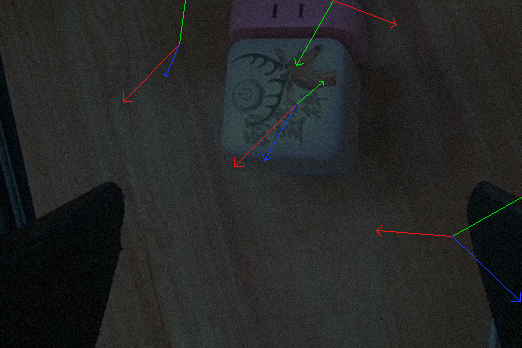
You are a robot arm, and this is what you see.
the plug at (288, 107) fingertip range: 111 millimetres
